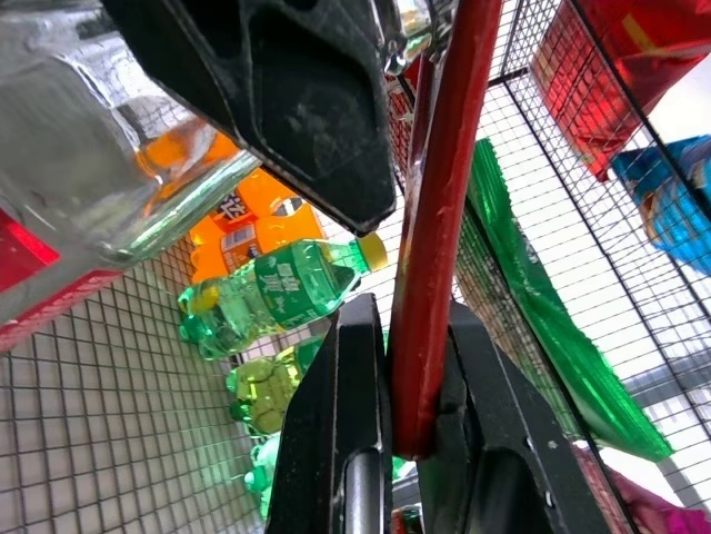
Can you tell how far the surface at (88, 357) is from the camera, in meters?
0.213 m
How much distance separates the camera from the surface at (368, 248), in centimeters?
32.5 cm
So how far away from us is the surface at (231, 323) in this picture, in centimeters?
31.4 cm
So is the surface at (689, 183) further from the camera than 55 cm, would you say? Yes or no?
no
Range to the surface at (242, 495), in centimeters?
30.4 cm
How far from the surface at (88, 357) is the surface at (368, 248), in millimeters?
190 mm
